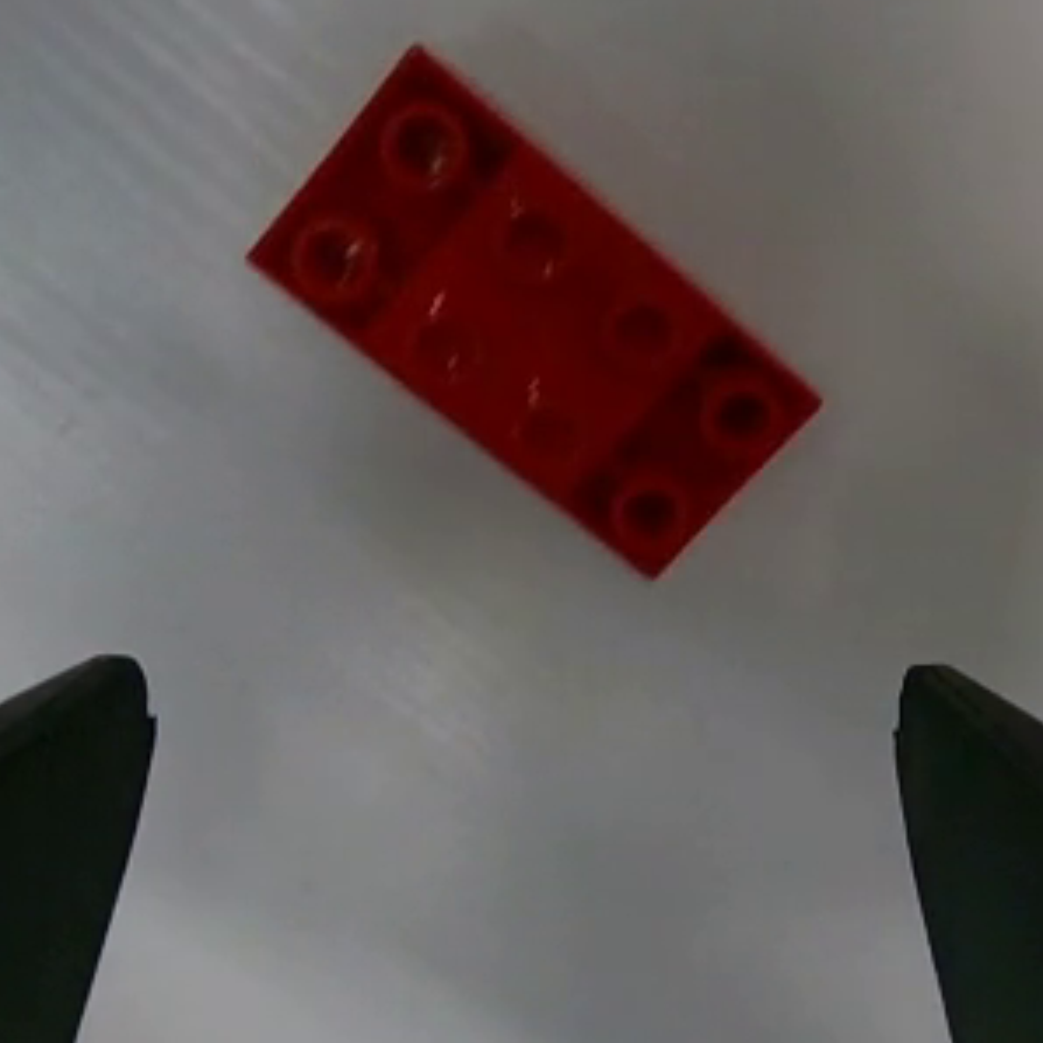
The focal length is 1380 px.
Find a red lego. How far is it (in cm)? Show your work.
Location: (442, 243)
Edge pixels: (332, 152), (744, 483)
Span in pixels = sqrt((744 - 332)^2 + (483 - 152)^2) = 528 px
Real span ≈ 6.2 cm
Depth = focal length * real span / span in pixels = 1380 * 6.2 / 528 = 16.2 cm
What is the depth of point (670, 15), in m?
0.164
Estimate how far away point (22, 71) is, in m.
0.164
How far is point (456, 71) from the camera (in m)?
0.162
